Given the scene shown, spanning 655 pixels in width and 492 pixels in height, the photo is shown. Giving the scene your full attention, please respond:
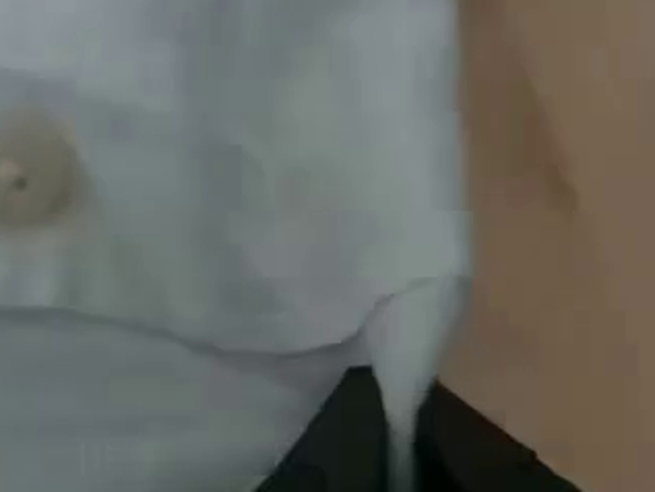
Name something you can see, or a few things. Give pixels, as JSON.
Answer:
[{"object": "button", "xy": [11, 172]}]

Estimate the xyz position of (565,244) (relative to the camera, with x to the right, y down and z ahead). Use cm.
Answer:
(5.6, 0.0, 15.6)

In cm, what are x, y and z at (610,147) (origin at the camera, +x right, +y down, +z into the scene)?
(6.9, -2.4, 16.3)

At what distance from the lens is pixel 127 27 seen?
0.15 metres

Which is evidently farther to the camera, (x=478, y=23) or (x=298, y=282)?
(x=478, y=23)

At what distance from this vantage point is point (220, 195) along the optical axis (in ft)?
0.46

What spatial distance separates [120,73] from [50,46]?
0.02 m

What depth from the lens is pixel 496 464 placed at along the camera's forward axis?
7.1 centimetres

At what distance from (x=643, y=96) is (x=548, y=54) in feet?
0.09

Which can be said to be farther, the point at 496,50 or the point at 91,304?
the point at 496,50

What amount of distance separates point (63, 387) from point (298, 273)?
0.05 m

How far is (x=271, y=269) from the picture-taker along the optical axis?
138 millimetres

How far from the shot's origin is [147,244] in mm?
136

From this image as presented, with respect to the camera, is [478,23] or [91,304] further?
[478,23]

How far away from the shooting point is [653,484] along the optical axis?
0.14 meters

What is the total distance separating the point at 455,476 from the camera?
0.07 m

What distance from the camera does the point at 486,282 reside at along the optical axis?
0.502ft

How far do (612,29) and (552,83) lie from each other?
0.02 metres
